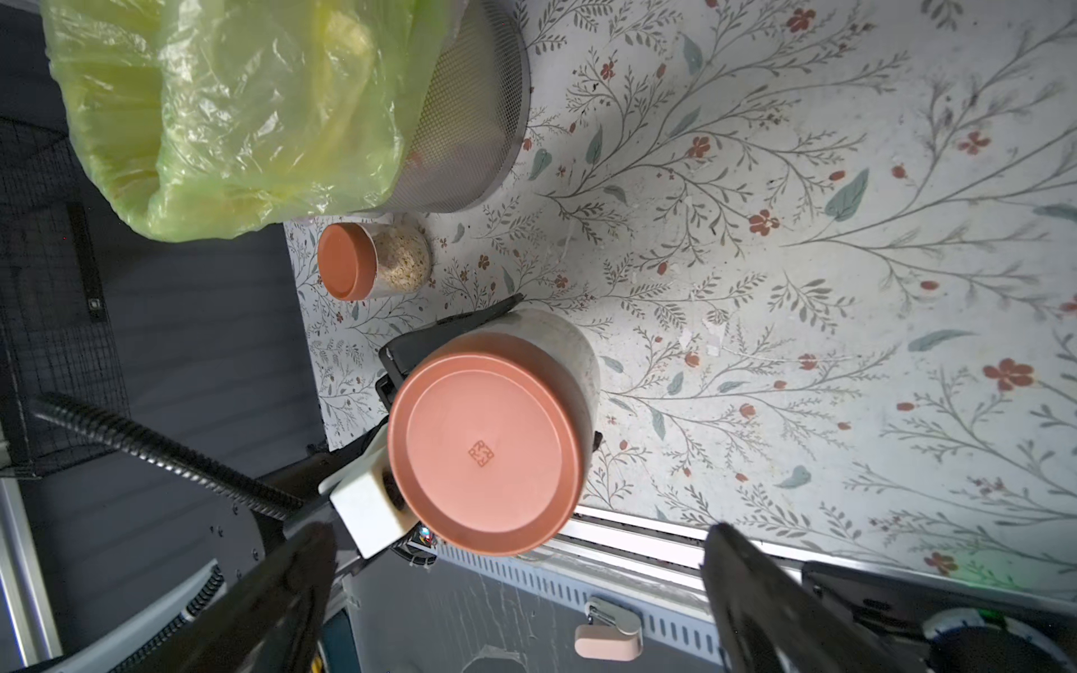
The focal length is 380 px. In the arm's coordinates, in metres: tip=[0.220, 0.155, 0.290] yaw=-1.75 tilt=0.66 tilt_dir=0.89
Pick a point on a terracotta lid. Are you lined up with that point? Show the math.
Terracotta lid: at (488, 419)
Going straight down, the gripper lands at: (710, 346)
Gap right in the picture ≈ -0.040 m
Gap up in the picture ≈ 0.011 m (measured in the arm's xy plane; from this camera angle, the point appears below the landing spot)
Picture right, in the arm's axes = (cos(yaw), sin(yaw)) = (cos(-1.75), sin(-1.75)) = (-0.178, -0.984)
Picture up, in the arm's axes = (-sin(yaw), cos(yaw)) = (0.984, -0.178)
Move = gap right × picture right + gap up × picture up = -0.040 × (-0.178, -0.984) + 0.011 × (0.984, -0.178) = (0.018, 0.037) m
Goal = tip + move = (0.220, 0.155) + (0.018, 0.037) = (0.238, 0.192) m
Distance to move = √(0.018² + 0.037²) = 0.041 m
Lined up (within 0.02 m)? 0.041 ≥ 0.02, so no
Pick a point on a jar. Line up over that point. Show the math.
Jar: at (372, 256)
Going straight down, the gripper lands at: (710, 346)
Gap right in the picture ≈ -0.332 m
Gap up in the picture ≈ 0.072 m
Picture right, in the arm's axes = (cos(yaw), sin(yaw)) = (cos(-1.75), sin(-1.75)) = (-0.178, -0.984)
Picture up, in the arm's axes = (-sin(yaw), cos(yaw)) = (0.984, -0.178)
Move = gap right × picture right + gap up × picture up = -0.332 × (-0.178, -0.984) + 0.072 × (0.984, -0.178) = (0.130, 0.314) m
Goal = tip + move = (0.220, 0.155) + (0.130, 0.314) = (0.350, 0.469) m
Distance to move = √(0.130² + 0.314²) = 0.340 m
Lined up before the move (within 0.02 m)? 0.340 ≥ 0.02, so no
